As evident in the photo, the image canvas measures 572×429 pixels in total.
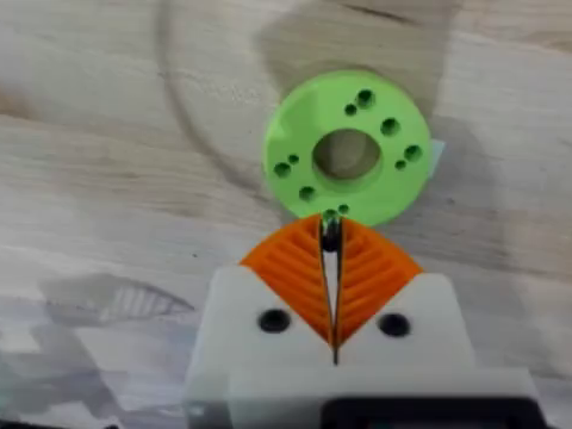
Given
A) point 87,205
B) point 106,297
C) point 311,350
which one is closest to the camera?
point 311,350

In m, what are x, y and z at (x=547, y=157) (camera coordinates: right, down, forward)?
(0.148, -0.032, 0.234)

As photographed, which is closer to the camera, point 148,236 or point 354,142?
point 354,142

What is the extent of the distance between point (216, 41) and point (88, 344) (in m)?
0.249

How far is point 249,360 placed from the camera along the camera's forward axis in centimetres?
12.7

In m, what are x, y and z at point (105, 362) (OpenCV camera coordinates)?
(-0.139, 0.115, 0.352)

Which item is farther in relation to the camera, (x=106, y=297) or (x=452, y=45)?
(x=106, y=297)

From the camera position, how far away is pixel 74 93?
0.243 metres

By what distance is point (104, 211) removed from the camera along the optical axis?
280mm

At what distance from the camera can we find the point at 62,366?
0.359 meters

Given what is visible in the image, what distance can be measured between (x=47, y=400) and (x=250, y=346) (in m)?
0.334

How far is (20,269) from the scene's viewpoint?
1.020 feet

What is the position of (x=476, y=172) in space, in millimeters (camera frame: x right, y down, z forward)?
(110, -24, 243)

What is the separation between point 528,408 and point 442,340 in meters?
0.031

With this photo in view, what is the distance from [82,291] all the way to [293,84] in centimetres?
20.8

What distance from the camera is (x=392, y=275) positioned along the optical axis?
160 mm

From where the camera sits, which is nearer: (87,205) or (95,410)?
(87,205)

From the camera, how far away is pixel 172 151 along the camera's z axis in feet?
0.837

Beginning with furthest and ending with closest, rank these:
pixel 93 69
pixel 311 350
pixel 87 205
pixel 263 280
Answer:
pixel 87 205 > pixel 93 69 > pixel 263 280 > pixel 311 350

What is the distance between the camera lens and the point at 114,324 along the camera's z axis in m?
0.330

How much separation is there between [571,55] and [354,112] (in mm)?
113

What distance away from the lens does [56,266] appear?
30.6cm

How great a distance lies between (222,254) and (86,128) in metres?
0.108
